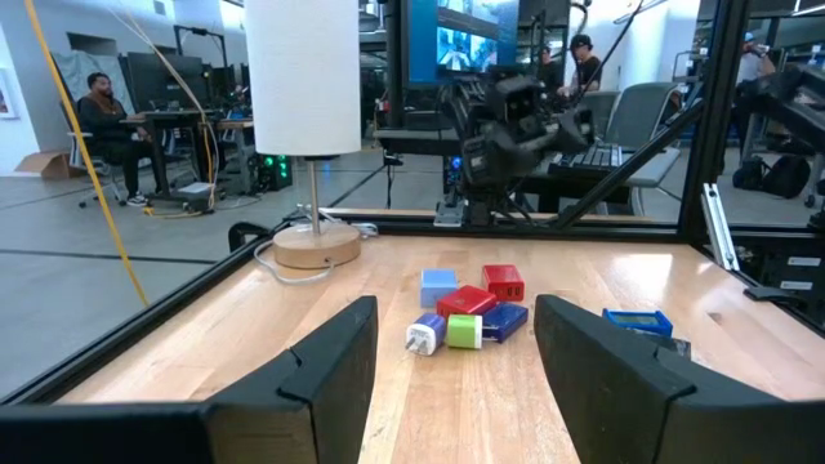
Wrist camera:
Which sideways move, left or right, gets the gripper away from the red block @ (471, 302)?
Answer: Left
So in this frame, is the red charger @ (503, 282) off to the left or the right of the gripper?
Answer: Right
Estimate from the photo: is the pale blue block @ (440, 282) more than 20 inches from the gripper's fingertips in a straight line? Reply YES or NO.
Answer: NO
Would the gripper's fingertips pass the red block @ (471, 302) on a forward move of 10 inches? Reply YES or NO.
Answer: NO
